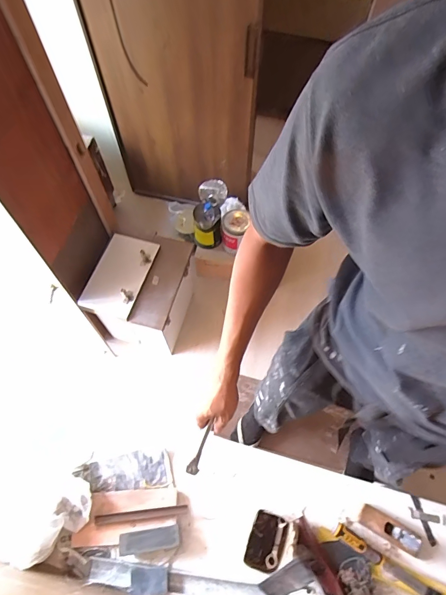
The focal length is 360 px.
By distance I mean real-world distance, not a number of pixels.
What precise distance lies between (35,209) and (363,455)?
1449mm

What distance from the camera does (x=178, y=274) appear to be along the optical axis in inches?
64.09

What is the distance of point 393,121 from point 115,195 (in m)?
2.256

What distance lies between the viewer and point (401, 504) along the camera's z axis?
3.051 feet

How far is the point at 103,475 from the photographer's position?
0.973 meters

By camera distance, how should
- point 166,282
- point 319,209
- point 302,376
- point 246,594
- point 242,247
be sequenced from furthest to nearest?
point 166,282 → point 246,594 → point 302,376 → point 242,247 → point 319,209

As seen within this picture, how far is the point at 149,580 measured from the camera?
853mm

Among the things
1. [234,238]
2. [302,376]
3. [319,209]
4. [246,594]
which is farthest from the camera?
[234,238]

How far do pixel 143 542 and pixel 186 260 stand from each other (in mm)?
1092

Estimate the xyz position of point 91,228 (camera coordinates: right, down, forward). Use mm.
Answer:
(-600, -314, 1660)

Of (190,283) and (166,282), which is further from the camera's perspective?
(190,283)

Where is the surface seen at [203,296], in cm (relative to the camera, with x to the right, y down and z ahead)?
(-10.3, -0.7, 195.9)

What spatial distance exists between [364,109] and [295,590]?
0.984 m

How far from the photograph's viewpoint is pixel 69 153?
1320 mm

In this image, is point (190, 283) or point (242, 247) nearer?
point (242, 247)

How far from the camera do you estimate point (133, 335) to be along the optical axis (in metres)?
1.840

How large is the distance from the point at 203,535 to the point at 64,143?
129.8cm

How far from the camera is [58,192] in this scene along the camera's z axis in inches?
56.26

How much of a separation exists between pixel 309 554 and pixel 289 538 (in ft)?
0.227

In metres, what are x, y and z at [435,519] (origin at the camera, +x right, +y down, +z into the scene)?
(0.556, 0.581, 0.909)

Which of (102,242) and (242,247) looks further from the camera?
(102,242)

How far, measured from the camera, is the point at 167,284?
5.261 ft

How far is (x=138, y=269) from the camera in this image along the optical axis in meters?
1.614
